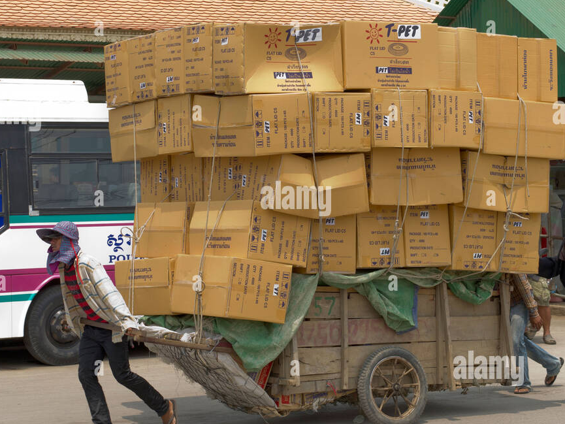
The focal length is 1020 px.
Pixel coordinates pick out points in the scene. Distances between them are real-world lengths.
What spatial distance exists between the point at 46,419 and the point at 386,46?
4.50 meters

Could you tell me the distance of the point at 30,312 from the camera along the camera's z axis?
12569 millimetres

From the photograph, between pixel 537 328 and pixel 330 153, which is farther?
pixel 537 328

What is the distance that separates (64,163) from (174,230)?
16.8 feet

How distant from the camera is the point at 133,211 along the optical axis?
44.1 ft

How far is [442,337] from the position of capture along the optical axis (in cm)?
854

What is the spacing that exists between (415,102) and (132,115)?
8.03 feet

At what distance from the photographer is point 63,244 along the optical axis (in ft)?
26.3

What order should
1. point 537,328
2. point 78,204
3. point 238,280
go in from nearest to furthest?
1. point 238,280
2. point 537,328
3. point 78,204

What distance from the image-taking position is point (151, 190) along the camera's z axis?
8.98m

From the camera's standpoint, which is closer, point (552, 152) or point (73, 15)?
point (552, 152)

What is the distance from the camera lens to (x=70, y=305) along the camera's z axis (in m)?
8.19

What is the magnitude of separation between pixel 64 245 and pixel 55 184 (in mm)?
5029

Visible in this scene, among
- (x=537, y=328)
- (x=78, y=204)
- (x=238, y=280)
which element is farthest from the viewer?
(x=78, y=204)

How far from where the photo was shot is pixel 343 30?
7.98 m

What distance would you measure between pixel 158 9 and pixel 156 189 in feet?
34.4

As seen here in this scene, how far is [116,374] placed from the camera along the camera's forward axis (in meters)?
8.04

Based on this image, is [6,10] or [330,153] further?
[6,10]

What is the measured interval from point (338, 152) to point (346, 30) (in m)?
0.97

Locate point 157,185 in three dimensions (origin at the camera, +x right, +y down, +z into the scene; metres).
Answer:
(-1.08, -0.23, 8.89)

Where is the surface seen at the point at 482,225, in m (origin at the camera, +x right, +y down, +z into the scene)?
(1.68, 0.11, 8.57)

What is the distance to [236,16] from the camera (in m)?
18.6

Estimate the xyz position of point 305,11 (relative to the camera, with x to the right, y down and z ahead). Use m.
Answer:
(0.44, -3.84, 19.66)
